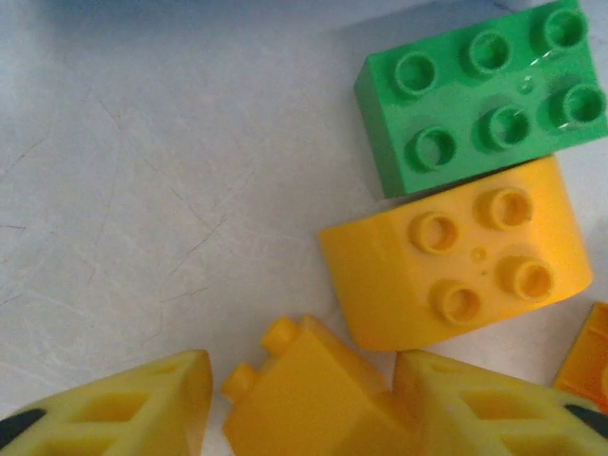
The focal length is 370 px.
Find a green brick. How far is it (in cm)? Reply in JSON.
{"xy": [490, 95], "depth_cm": 8.1}
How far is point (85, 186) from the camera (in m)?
0.100
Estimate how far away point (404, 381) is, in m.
0.085
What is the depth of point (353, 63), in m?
0.099
